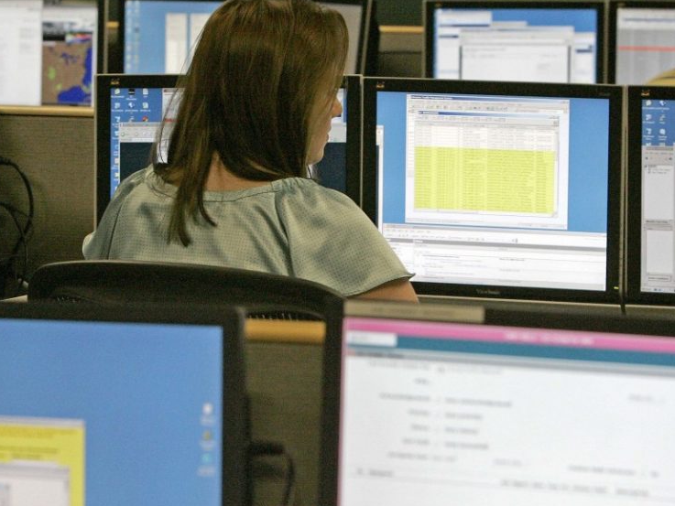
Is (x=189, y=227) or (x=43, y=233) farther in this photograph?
(x=43, y=233)

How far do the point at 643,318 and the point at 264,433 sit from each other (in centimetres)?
43

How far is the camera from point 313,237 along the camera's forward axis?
10.2 ft

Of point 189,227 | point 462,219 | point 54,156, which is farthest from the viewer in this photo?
point 54,156

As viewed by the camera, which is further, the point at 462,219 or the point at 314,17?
the point at 462,219

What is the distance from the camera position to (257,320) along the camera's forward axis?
6.80 feet

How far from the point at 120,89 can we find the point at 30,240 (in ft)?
2.77

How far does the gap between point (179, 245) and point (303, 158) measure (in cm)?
38

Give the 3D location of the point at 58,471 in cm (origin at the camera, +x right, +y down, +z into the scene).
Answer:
(-22, 17, 180)

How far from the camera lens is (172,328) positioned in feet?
5.77

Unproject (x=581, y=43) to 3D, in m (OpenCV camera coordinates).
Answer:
(0.78, -0.67, 7.26)

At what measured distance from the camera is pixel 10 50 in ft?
25.2

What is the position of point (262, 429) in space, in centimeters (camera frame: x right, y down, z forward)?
(-7, 16, 200)

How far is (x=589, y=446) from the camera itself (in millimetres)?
1728

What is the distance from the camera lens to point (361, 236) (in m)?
3.09

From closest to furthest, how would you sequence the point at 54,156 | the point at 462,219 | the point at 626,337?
the point at 626,337
the point at 462,219
the point at 54,156

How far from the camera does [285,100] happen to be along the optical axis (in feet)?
10.8

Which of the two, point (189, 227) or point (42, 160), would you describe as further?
point (42, 160)

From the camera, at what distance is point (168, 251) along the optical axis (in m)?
3.06

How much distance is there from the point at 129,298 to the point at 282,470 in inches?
16.8

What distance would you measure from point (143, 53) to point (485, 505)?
5960mm

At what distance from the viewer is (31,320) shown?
1.81m

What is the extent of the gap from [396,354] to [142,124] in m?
2.71
